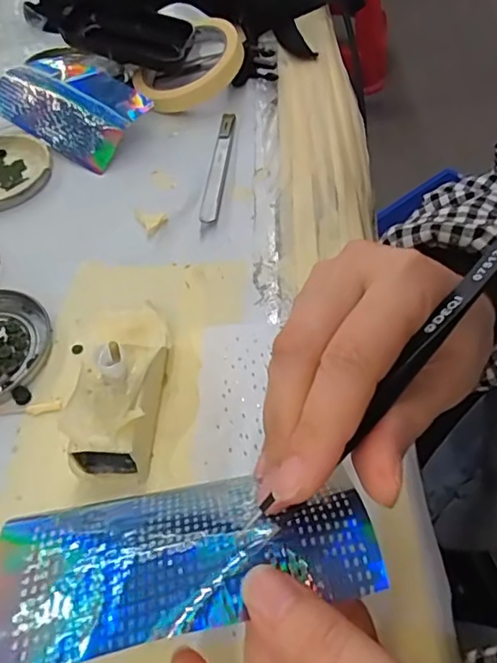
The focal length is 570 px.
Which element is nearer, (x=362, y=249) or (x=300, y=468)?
(x=300, y=468)

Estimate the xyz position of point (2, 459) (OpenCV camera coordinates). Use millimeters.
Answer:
(-123, 63, 297)

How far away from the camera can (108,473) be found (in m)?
0.283

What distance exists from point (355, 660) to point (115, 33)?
0.496m

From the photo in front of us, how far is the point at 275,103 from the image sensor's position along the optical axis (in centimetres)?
46.3

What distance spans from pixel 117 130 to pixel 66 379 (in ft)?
0.671

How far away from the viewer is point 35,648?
0.170 meters

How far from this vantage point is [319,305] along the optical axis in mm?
190

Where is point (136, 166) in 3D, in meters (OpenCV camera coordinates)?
(-0.086, -0.127, 0.429)

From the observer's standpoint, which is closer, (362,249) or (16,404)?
(362,249)

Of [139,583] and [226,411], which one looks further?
[226,411]

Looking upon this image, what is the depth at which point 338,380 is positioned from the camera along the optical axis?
170 millimetres

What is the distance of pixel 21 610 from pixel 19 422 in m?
0.141

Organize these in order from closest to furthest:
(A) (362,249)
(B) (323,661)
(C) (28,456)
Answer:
(B) (323,661), (A) (362,249), (C) (28,456)

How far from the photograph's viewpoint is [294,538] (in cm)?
18.4

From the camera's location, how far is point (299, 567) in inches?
7.14

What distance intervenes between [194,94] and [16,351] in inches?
9.80

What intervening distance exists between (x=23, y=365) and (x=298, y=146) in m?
0.249

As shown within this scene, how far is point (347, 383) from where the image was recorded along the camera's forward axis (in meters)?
0.169

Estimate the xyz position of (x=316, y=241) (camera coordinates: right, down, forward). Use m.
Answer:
(0.045, -0.059, 0.367)

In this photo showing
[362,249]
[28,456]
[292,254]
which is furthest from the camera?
[292,254]

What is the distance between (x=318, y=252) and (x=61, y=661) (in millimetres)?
260

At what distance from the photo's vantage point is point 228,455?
0.941 feet
